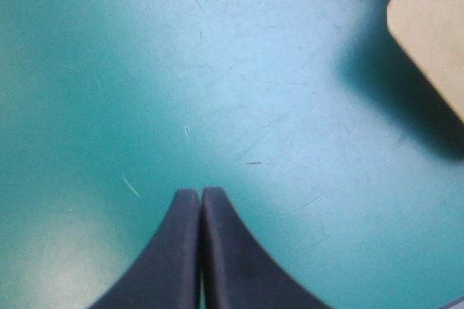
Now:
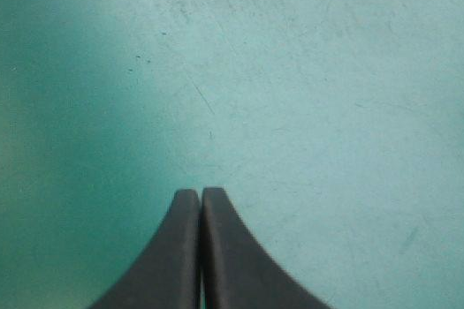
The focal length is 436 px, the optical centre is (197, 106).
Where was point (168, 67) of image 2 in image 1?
out of view
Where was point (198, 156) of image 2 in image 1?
[187, 57]
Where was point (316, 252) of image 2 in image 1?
[308, 150]
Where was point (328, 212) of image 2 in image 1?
[321, 110]
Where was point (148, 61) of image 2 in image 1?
out of view
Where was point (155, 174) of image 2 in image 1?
[143, 76]
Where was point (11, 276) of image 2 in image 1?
[0, 179]
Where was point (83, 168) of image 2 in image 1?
[66, 71]
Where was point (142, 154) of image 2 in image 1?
[128, 56]
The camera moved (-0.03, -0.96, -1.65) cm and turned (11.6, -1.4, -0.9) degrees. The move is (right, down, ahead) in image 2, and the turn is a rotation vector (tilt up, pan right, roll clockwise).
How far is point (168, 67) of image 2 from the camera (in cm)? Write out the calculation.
Match in image 1: out of view, so can't triangulate
Estimated depth ≈ 35.7 cm
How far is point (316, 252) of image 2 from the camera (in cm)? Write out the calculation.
Match in image 1: (308, 150)
Lens distortion: small
With the camera's turn undone = (308, 150) rotated by (-11.6, 1.4, 0.9) degrees = (323, 245)
Shift in x = 323 − 316 = 7 px, too small to triangulate
Estimated depth ≈ 29.3 cm
